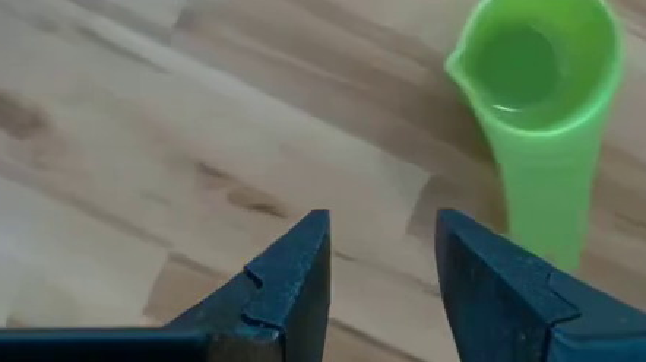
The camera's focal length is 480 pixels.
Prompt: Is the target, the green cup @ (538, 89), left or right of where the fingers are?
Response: Right

